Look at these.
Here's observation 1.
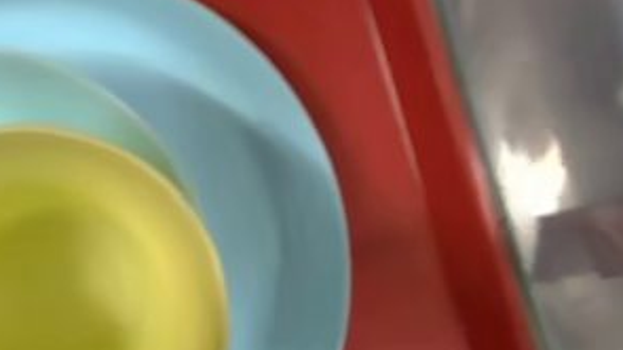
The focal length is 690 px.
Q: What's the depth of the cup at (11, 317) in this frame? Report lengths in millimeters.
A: 180
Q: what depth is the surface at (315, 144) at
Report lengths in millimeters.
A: 208
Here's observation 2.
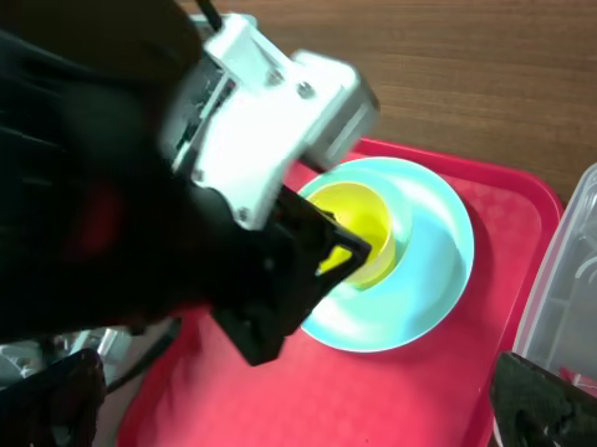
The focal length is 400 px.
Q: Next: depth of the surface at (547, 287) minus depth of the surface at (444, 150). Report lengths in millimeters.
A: -161
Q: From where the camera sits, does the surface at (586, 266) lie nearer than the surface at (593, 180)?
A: no
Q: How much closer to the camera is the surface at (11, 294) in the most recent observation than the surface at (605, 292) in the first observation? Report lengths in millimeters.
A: 124
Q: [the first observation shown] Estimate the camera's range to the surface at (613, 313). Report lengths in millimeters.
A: 225
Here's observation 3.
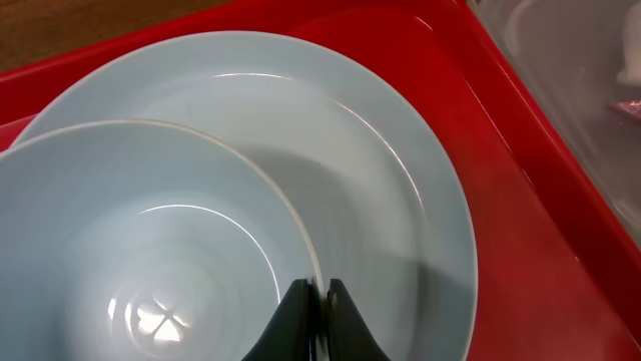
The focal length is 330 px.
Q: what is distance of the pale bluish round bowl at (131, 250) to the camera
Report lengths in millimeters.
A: 129
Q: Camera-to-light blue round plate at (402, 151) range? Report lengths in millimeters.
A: 154
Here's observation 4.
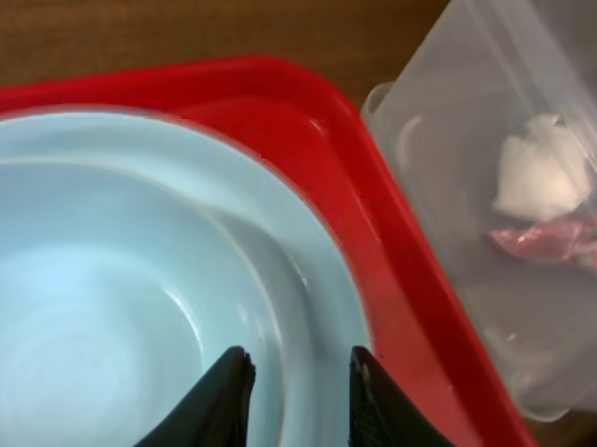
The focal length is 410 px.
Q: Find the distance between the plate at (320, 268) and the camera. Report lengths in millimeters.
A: 168
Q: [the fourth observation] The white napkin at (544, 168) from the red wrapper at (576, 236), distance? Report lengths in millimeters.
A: 45
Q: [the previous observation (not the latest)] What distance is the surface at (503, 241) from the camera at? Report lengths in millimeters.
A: 150
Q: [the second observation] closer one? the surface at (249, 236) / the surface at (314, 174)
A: surface at (249, 236)
